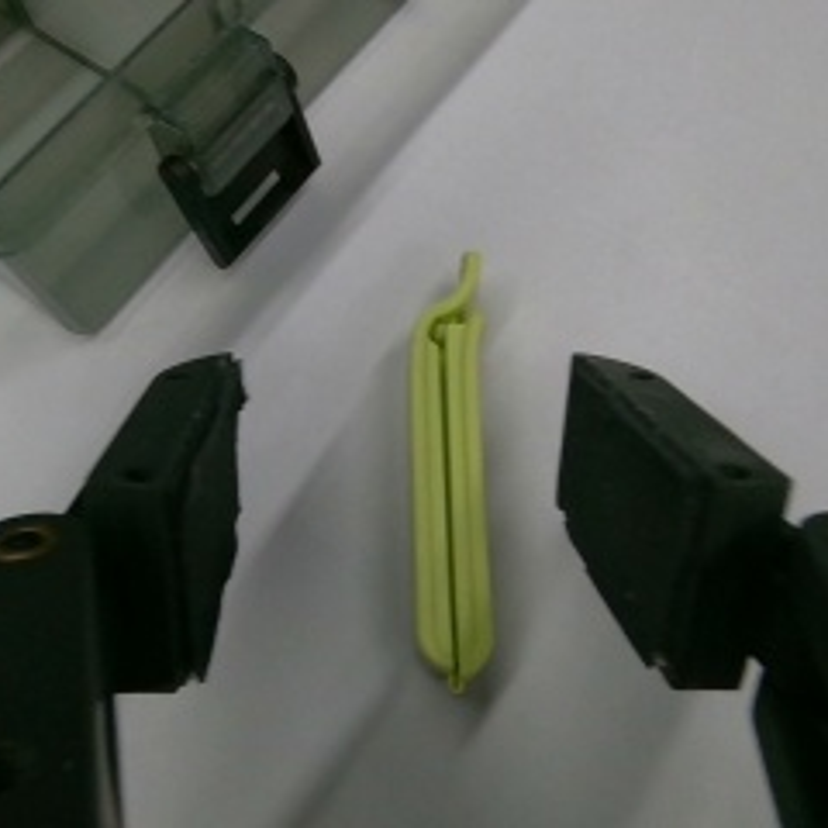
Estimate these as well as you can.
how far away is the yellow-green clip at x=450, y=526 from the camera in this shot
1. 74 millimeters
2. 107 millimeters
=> 2
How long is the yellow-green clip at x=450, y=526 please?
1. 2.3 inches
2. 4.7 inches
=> 1
